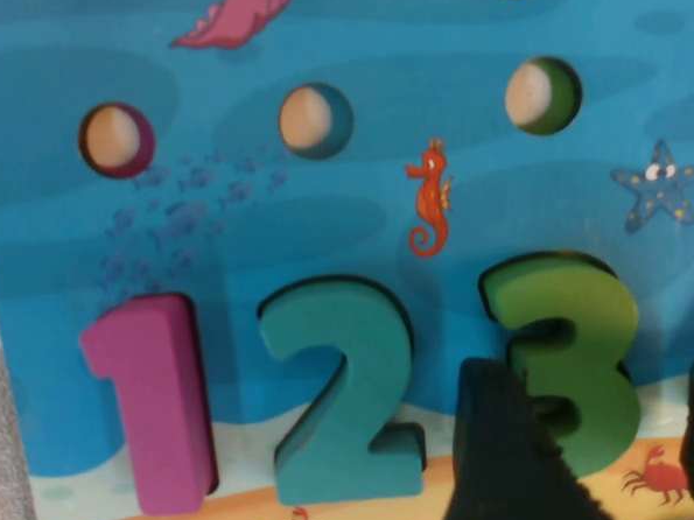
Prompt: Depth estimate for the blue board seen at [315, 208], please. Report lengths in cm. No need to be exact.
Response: 12cm

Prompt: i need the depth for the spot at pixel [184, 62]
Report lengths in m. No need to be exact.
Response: 0.12m

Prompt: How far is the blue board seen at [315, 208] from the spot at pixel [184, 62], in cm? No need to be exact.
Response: 3cm

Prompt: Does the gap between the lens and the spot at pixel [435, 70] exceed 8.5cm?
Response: Yes

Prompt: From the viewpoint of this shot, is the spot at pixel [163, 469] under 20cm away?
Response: Yes

